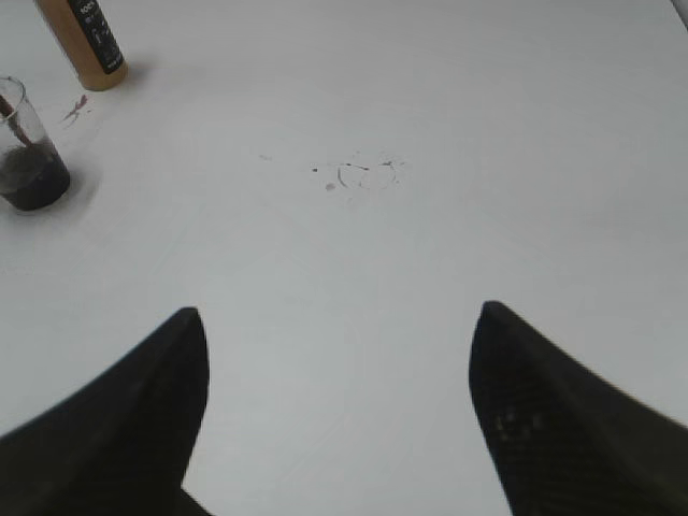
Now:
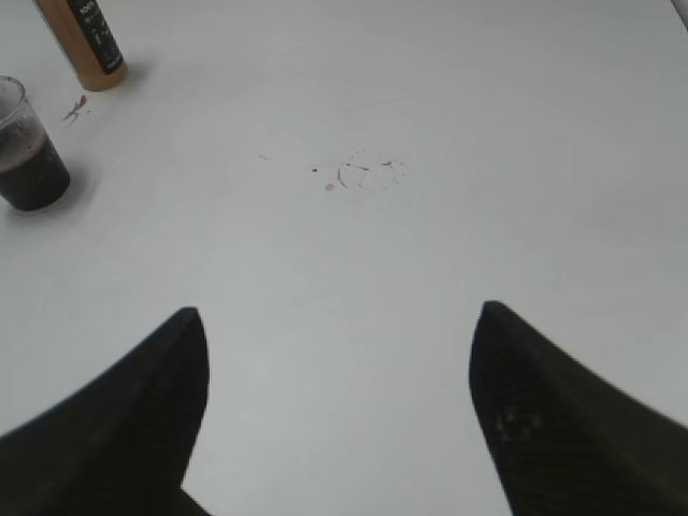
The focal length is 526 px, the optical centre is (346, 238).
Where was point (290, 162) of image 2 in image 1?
[291, 162]
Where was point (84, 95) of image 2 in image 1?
[84, 94]
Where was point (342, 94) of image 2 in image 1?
[342, 93]
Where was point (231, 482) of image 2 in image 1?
[231, 482]
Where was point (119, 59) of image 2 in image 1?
[120, 59]
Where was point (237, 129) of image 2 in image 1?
[237, 129]
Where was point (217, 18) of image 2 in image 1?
[218, 18]
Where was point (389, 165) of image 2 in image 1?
[390, 164]
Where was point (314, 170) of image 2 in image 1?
[314, 170]
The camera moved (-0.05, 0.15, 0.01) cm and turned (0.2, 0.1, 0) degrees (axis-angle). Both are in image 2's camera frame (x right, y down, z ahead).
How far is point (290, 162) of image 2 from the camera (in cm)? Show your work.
In image 1: (291, 162)
Lens distortion: small
With the camera's turn undone = (291, 162) rotated by (-0.2, -0.1, 0) degrees = (290, 164)
Shift in y = 164 − 162 = 2 px, too small to triangulate
Estimated depth ≈ 46.0 cm
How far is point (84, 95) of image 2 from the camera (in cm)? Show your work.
In image 1: (84, 94)
Lens distortion: small
With the camera's turn undone = (84, 94) rotated by (-0.2, -0.1, 0) degrees = (83, 96)
Shift in x = 83 − 84 = -1 px, too small to triangulate
Estimated depth ≈ 54.2 cm
